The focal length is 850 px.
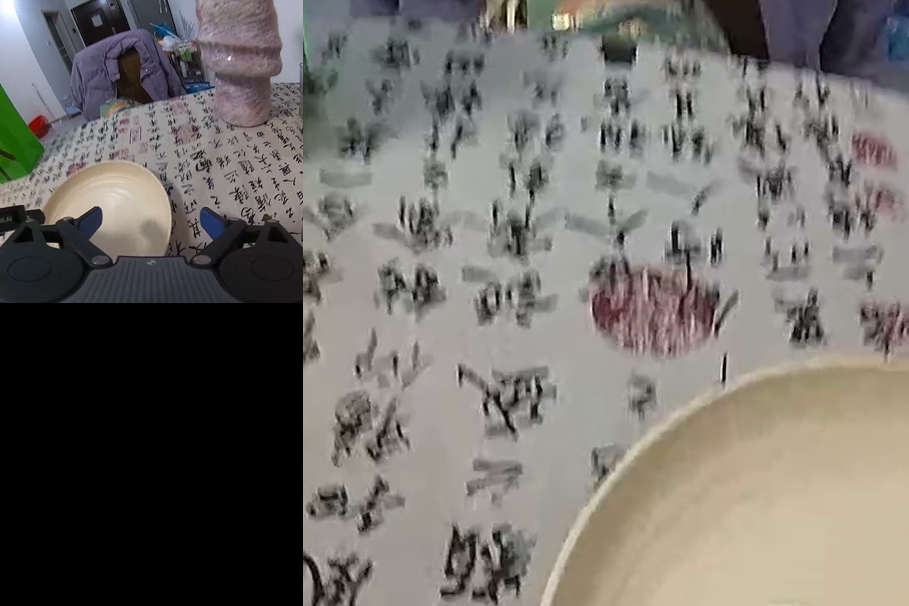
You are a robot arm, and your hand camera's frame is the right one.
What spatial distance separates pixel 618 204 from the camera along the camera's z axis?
317mm

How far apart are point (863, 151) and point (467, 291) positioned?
0.636ft

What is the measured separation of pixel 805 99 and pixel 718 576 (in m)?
0.245

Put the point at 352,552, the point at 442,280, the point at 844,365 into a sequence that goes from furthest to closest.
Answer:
the point at 442,280 → the point at 844,365 → the point at 352,552

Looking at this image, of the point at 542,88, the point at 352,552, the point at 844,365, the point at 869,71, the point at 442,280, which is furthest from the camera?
the point at 869,71

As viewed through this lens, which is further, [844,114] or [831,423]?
[844,114]

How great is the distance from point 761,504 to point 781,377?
37 mm

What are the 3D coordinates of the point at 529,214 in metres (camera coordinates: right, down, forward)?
(-0.027, -0.032, 0.307)

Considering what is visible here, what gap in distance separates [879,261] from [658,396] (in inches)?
4.61

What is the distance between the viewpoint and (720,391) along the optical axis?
0.225m

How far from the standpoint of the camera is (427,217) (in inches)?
11.80

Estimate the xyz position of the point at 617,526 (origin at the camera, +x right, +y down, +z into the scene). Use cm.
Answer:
(0.3, 5.4, 20.3)

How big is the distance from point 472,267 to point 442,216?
2.9cm

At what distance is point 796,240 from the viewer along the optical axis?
317mm

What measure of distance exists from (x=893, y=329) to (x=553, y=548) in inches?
5.89

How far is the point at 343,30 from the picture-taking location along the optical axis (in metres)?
0.383

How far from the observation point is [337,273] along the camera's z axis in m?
0.275

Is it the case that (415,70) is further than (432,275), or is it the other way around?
(415,70)

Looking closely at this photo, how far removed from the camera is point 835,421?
245 millimetres

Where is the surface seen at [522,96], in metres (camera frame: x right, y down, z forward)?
(-0.034, -0.090, 0.359)

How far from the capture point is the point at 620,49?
1.292ft

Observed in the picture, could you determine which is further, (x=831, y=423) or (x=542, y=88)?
(x=542, y=88)

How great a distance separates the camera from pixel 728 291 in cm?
29.3
